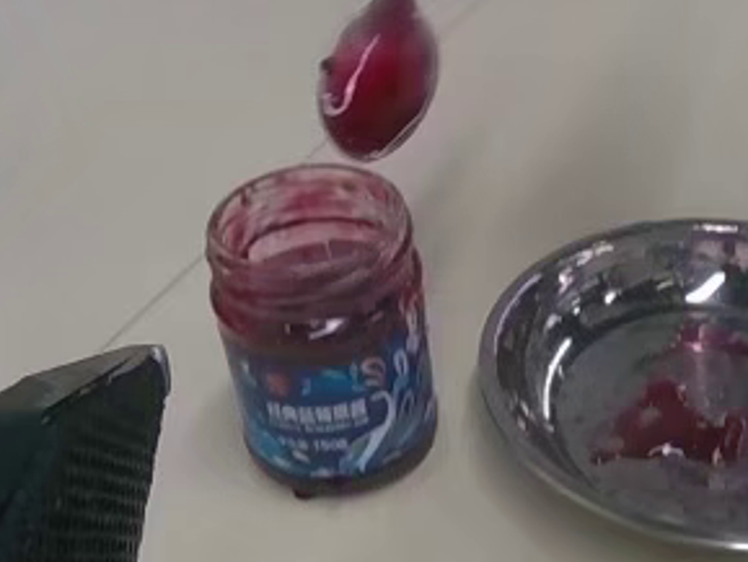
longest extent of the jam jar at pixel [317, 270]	8.8 centimetres
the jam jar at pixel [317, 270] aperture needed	5.1 centimetres
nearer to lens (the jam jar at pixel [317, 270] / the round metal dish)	the jam jar
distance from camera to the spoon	30.2 centimetres
